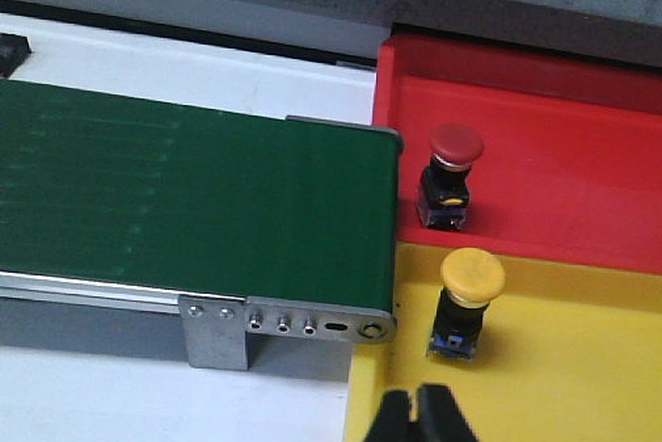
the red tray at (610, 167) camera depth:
566 millimetres
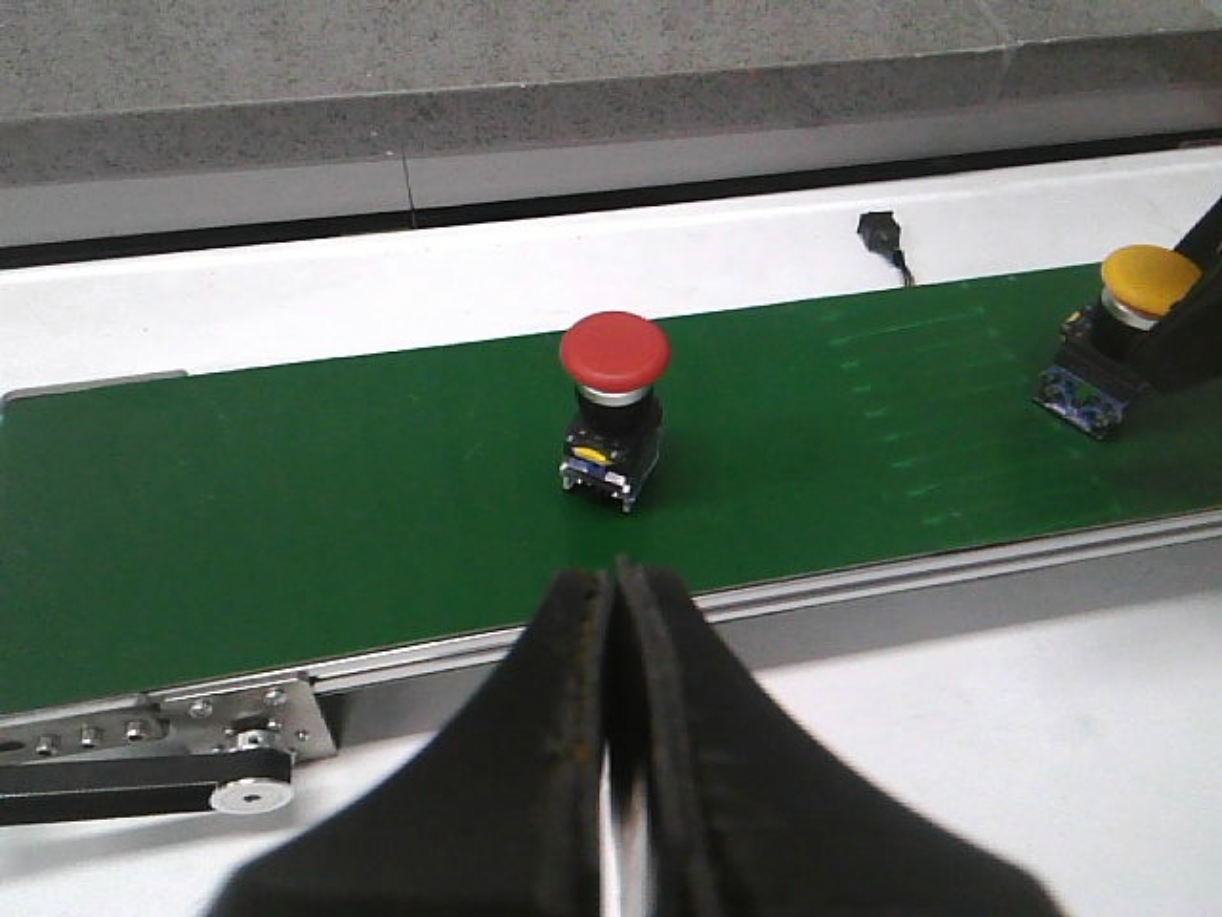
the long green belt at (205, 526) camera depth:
364 millimetres
